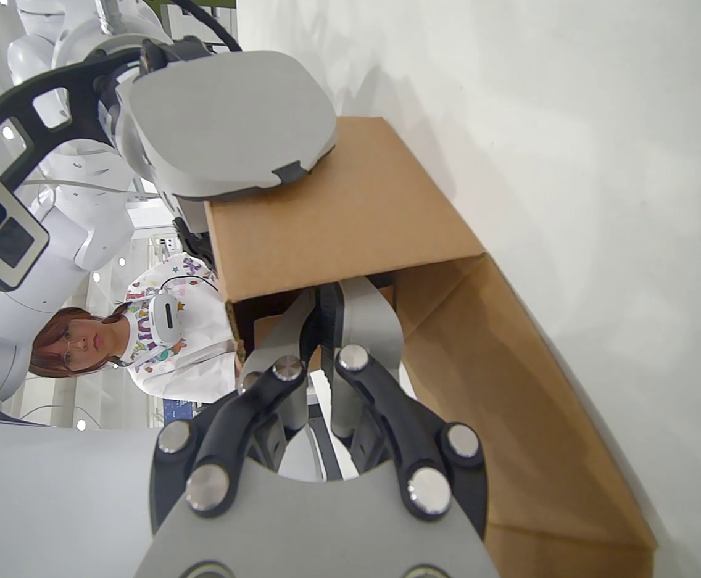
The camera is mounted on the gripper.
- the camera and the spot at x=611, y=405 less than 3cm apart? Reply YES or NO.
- NO
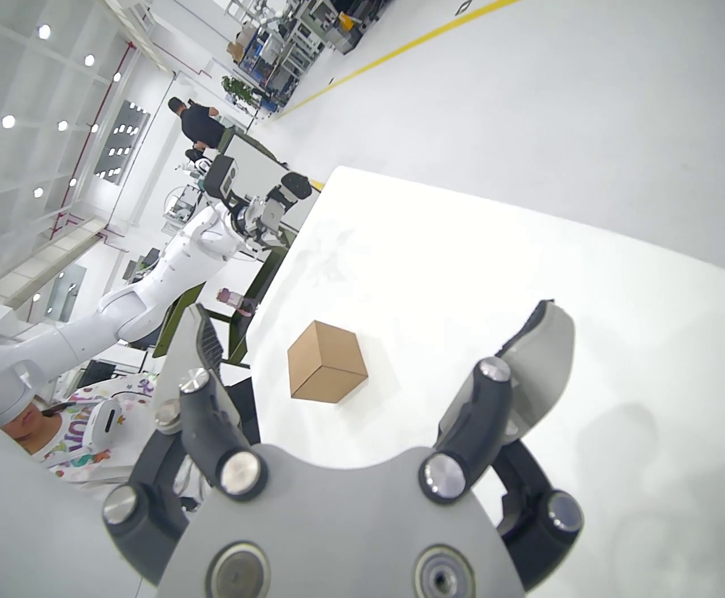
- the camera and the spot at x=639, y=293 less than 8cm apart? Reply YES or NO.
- NO
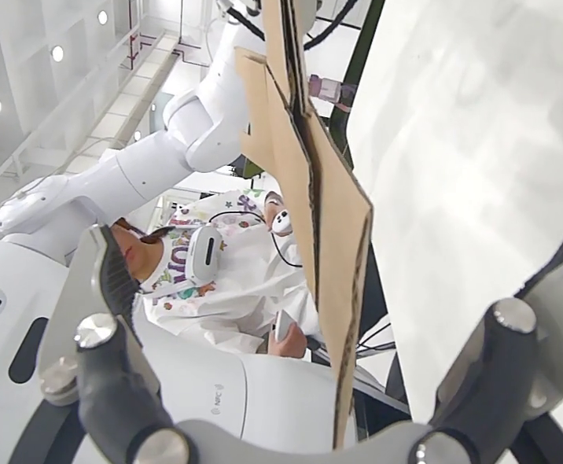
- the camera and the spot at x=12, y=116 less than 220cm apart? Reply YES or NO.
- NO
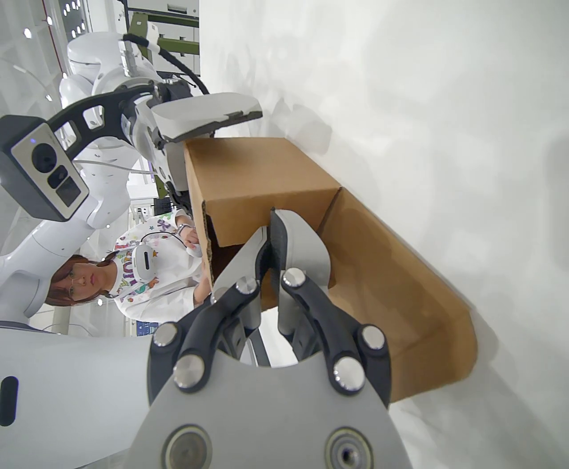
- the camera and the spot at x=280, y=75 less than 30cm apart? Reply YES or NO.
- YES
